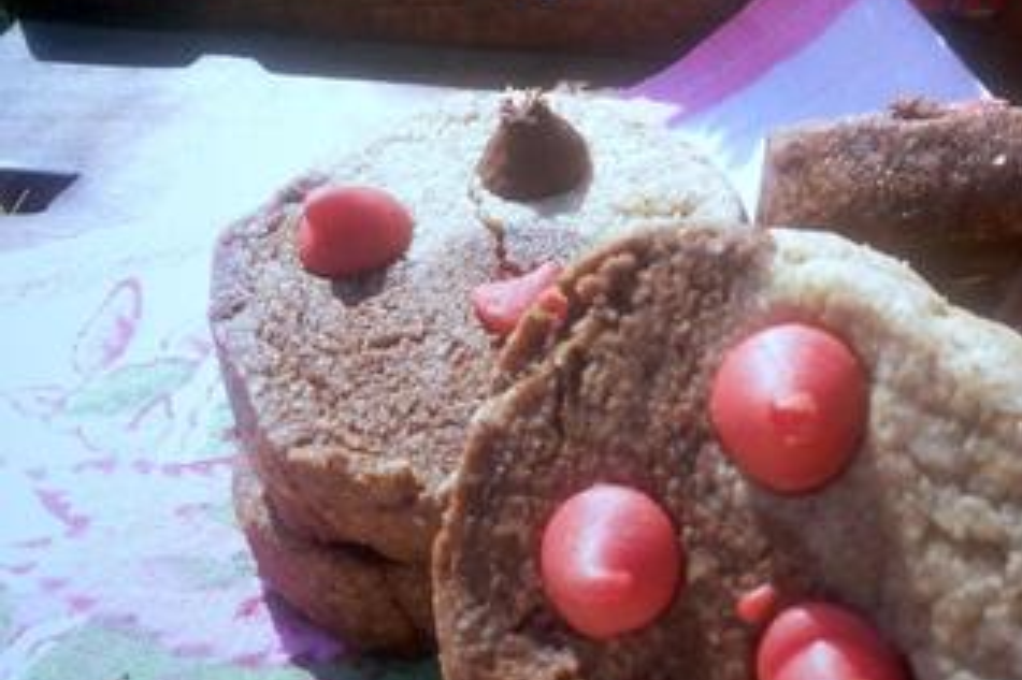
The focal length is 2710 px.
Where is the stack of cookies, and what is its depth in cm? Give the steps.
Location: (411, 327)
Opposite edges: (256, 559), (572, 95)
Apparent size = √((572 - 256)² + (559 - 95)²) = 561 px
Physical size ≈ 5.3 cm
Depth = focal length × physical size / apparent size = 2710 × 5.3 / 561 = 25.6 cm
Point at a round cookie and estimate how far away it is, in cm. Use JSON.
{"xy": [707, 675], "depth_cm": 21.1}
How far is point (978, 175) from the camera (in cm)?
23.8
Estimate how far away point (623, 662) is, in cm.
21.3
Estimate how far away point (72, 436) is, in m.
0.28
